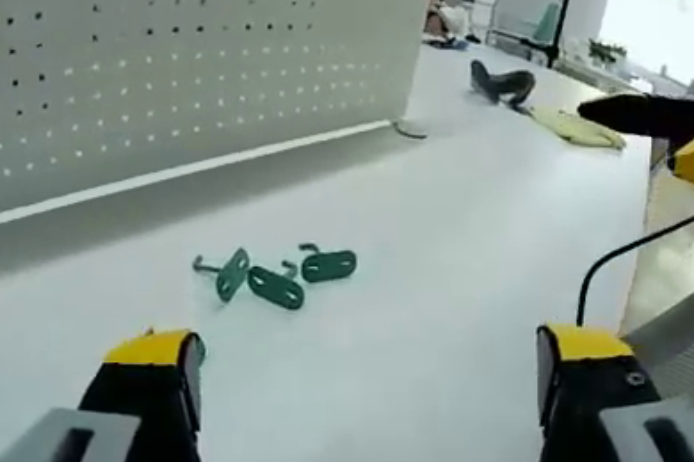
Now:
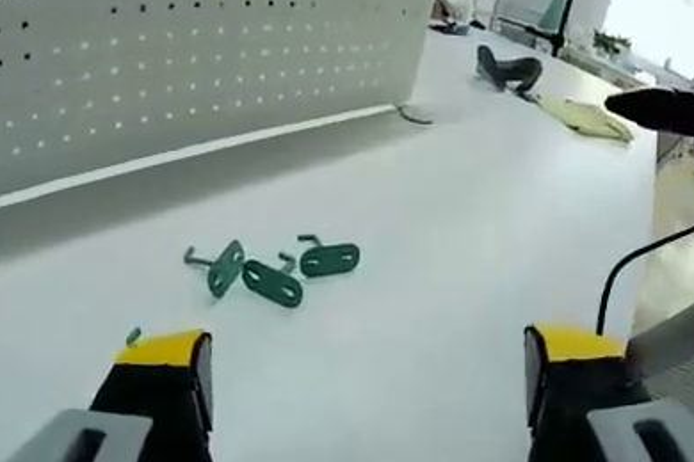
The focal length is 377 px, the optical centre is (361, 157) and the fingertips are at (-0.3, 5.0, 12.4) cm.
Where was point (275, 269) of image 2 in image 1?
[279, 274]
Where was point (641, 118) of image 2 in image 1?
[619, 124]
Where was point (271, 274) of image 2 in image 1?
[275, 279]
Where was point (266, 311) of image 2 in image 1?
[270, 315]
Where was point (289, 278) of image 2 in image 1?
[292, 282]
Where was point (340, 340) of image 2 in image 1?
[340, 344]
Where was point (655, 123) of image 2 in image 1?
[632, 128]
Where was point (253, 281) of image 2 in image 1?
[258, 286]
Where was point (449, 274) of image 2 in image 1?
[443, 280]
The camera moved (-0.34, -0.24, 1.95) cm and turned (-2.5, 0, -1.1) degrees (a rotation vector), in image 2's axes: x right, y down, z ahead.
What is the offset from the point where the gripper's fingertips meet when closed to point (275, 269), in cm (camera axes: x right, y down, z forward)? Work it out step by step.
In image 1: (279, 274)
Lens distortion: too large to triangulate
Depth ~ 22.6 cm
Right of the camera ~ -5.4 cm
Down from the camera ~ 7.0 cm
Offset = (right, down, depth) - fingertips = (-5.4, 7.0, 22.6) - (-0.3, 5.0, 12.4) = (-5.1, 2.0, 10.2) cm
Would closing now pinch that exact spot? no
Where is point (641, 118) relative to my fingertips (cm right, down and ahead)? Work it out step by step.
In image 1: (619, 124)
Lens distortion: too large to triangulate
Depth ~ 17.4 cm
Right of the camera ~ 16.3 cm
Down from the camera ~ -2.3 cm
Offset = (right, down, depth) - fingertips = (16.3, -2.3, 17.4) - (-0.3, 5.0, 12.4) = (16.6, -7.3, 5.0) cm
Would closing now pinch that exact spot? no
